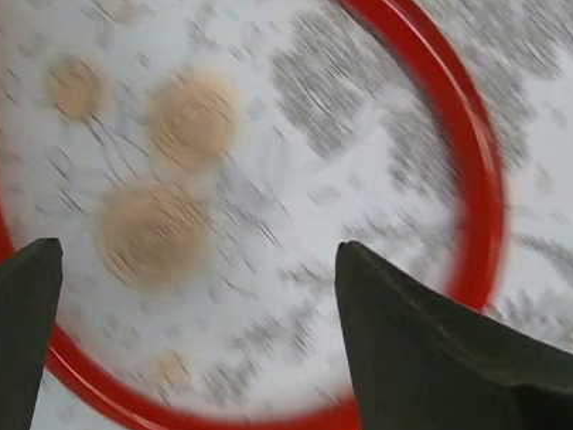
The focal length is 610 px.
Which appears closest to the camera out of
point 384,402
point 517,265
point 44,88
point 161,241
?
point 384,402

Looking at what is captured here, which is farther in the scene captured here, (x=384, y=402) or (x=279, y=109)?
(x=279, y=109)

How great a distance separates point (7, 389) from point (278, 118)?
0.398 ft

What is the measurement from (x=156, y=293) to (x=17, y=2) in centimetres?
10.7

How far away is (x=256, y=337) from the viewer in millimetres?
222

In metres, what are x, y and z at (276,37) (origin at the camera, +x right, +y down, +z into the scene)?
(-0.003, -0.056, 0.191)

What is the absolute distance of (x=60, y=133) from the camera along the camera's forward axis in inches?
7.51

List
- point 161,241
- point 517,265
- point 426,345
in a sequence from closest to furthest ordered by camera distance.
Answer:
1. point 426,345
2. point 161,241
3. point 517,265

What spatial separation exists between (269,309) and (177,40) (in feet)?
0.32

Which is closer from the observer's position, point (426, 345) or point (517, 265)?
point (426, 345)

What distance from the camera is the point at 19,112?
0.613ft

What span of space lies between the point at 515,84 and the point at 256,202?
0.09 metres

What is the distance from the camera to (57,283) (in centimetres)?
14.5

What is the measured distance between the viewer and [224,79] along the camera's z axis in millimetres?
193

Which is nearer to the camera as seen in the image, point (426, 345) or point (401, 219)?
point (426, 345)

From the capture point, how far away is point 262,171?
20.4 cm

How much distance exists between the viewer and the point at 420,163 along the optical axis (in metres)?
0.21

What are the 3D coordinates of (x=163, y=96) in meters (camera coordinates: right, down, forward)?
(-0.040, -0.038, 0.192)

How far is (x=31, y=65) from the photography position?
18.3cm

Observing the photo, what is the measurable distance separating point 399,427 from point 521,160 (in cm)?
13.4

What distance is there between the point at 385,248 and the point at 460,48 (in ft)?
0.23

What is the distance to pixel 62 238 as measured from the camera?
201mm

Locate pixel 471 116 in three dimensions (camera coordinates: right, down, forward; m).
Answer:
(0.058, -0.031, 0.200)
